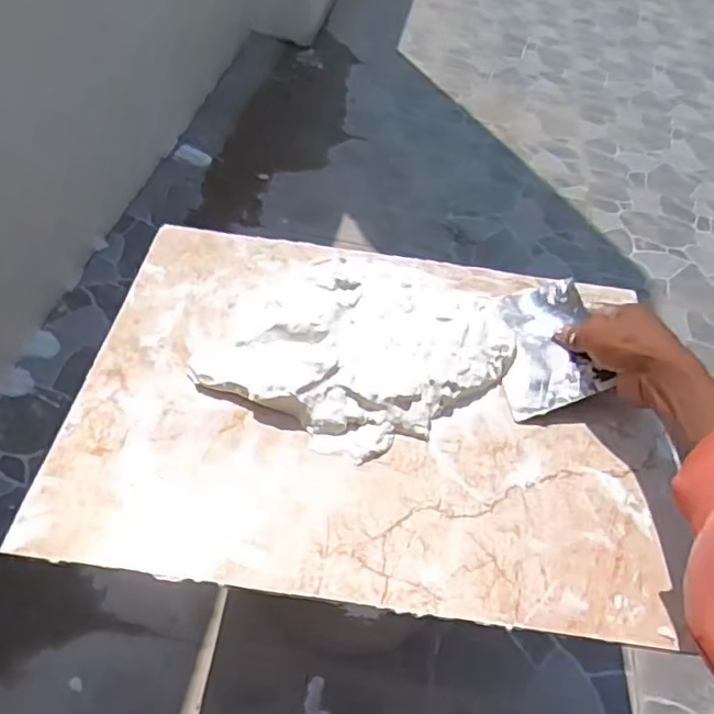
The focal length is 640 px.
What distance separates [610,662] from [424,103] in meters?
1.335

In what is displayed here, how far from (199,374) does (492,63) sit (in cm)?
166.4

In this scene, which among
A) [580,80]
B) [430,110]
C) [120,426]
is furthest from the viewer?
[580,80]

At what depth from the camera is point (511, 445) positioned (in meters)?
0.532

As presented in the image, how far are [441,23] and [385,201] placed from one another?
974 millimetres

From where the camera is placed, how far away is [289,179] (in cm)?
136.8

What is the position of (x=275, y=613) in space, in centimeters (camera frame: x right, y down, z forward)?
(-9.9, 31.1, 77.1)

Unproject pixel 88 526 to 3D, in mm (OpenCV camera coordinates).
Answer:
(-191, 121, 452)

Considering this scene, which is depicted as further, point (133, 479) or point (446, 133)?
point (446, 133)

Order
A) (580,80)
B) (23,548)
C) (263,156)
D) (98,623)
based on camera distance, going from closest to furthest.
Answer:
(23,548)
(98,623)
(263,156)
(580,80)

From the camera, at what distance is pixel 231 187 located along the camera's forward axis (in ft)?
4.374

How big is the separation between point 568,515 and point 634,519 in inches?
2.09

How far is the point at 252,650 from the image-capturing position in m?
0.749

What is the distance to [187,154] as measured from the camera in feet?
4.476

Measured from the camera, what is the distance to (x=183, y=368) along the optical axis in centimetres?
55.0

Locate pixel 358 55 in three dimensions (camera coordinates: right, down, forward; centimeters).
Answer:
(0.5, -85.0, 179.5)

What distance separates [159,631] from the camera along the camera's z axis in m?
0.755

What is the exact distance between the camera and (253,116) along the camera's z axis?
4.901 ft

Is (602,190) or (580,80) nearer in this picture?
(602,190)

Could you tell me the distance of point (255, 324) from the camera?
56.0 centimetres

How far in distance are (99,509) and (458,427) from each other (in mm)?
287

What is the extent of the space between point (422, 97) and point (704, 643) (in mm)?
1541

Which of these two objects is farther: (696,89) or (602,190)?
(696,89)
